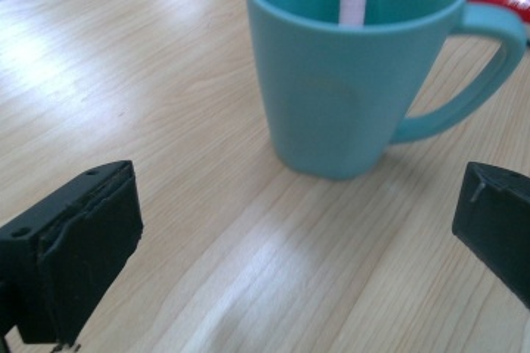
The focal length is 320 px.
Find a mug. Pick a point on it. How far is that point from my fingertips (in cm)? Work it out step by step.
Where the fingertips would meet: at (305, 182), depth ≈ 11.2 cm
Mug: at (342, 74), depth ≈ 12.1 cm
Ahead = object depth - fingertip depth = 12.1 - 11.2 = 0.9 cm
Right of the fingertips ≈ 1.5 cm
Down from the fingertips ≈ -4.1 cm
Straight-line distance = √(ahead² + right² + down²) = √(0.9² + 1.5² + (-4.1)²) = 4.5 cm
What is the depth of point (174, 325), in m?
0.149
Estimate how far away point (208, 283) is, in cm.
16.0
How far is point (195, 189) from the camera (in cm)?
19.2
